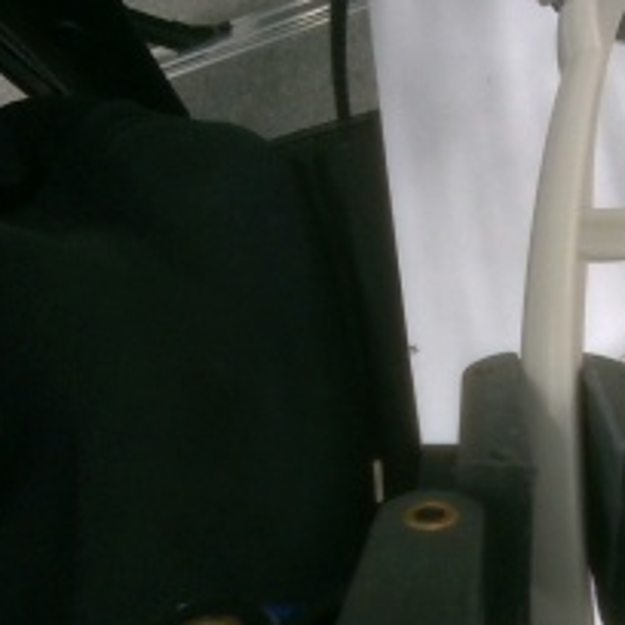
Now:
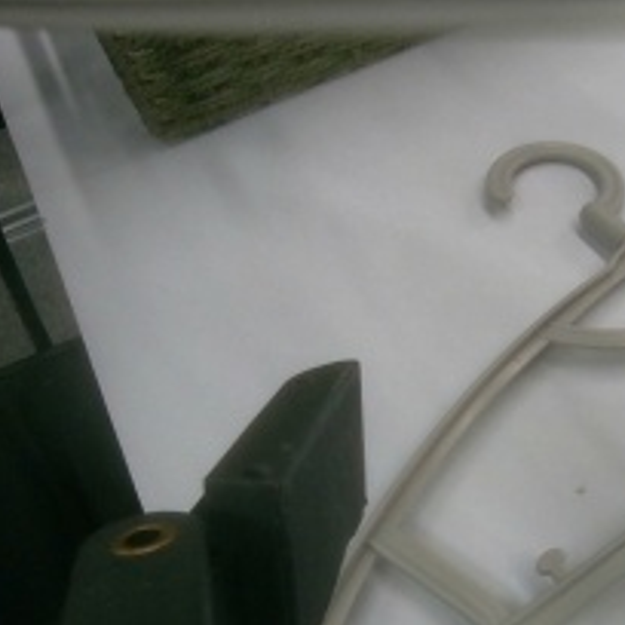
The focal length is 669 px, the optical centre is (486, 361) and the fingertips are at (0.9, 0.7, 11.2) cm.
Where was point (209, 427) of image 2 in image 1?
[479, 225]
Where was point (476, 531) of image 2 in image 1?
out of view
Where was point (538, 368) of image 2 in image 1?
out of view
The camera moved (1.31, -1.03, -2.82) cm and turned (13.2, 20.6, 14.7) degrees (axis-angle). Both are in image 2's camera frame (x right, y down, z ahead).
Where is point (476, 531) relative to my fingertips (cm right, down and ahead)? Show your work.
In image 1: out of view, so can't triangulate
Estimated depth ≈ 23.4 cm
Right of the camera = (x - centre x) * depth / focal length = (476 - 486) * 23.4 / 669 = -0.3 cm
Down from the camera = (y - centre y) * depth / focal length = (531 - 361) * 23.4 / 669 = 5.9 cm
Offset = (right, down, depth) - fingertips = (-0.3, 5.9, 23.4) - (0.9, 0.7, 11.2) = (-1.2, 5.2, 12.2) cm
Between the fingers? no
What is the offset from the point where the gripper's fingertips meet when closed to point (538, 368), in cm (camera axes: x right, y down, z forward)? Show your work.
In image 1: out of view, so can't triangulate
Estimated depth ≈ 26.8 cm
Right of the camera = (x - centre x) * depth / focal length = (538 - 486) * 26.8 / 669 = 2.1 cm
Down from the camera = (y - centre y) * depth / focal length = (368 - 361) * 26.8 / 669 = 0.3 cm
Offset = (right, down, depth) - fingertips = (2.1, 0.3, 26.8) - (0.9, 0.7, 11.2) = (1.2, -0.4, 15.6) cm
Between the fingers? no
